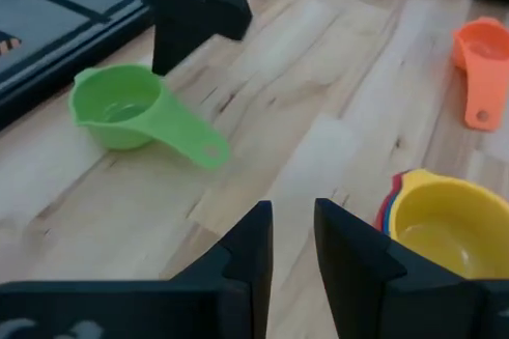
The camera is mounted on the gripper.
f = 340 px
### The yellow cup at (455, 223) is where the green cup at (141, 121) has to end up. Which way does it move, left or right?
right

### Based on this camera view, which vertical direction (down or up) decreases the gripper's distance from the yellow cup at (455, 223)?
down

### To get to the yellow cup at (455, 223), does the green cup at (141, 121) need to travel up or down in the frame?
down

